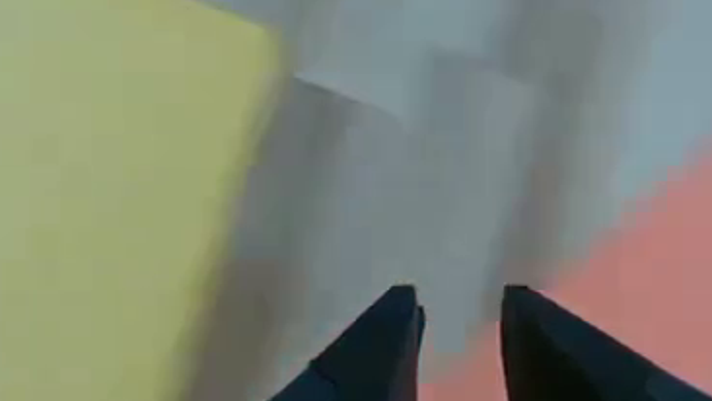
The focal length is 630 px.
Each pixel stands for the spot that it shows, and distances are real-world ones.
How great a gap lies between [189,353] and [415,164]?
10.4 cm

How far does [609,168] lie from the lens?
0.834ft

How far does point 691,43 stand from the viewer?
26.9 cm

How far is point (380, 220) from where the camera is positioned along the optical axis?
234 millimetres

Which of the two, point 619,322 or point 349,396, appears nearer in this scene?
point 349,396

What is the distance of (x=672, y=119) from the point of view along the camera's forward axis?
0.262m

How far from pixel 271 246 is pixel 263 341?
0.033 meters

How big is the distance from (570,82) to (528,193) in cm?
5.2

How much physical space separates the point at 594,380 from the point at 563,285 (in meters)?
0.184

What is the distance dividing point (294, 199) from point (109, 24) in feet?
0.285

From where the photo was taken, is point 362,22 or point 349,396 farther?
point 362,22

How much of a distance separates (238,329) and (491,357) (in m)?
0.094

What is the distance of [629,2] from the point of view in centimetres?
26.6

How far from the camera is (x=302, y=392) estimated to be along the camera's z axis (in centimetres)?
6.8

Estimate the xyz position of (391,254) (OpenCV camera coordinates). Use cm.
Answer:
(1.4, 2.0, 23.3)

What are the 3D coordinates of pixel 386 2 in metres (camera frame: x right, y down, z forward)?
(0.012, -0.077, 0.246)

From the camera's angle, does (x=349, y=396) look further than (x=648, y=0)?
No

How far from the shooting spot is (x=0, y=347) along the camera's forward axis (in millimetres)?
203

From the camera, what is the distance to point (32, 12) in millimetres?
220

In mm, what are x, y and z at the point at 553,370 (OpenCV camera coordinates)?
(24, 21, 75)

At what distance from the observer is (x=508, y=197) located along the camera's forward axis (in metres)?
0.244
